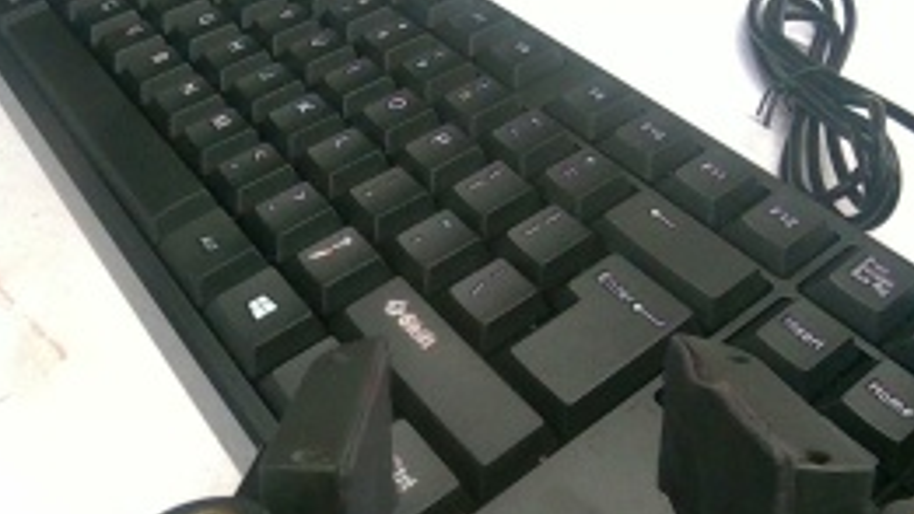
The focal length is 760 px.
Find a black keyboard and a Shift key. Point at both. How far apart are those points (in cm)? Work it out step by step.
Black keyboard: pixel (365, 169), depth: about 17.9 cm
Shift key: pixel (460, 403), depth: about 13.8 cm
Difference across the image: about 5.7 cm
Depth difference = 17.9 - 13.8 = 4.1 cm
Distance = sqrt(difference across the image^2 + depth difference^2) = sqrt(5.7^2 + 4.1^2) = 7.0 cm
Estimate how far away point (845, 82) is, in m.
0.20
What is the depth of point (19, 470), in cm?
15.4
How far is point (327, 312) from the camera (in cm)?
15.6
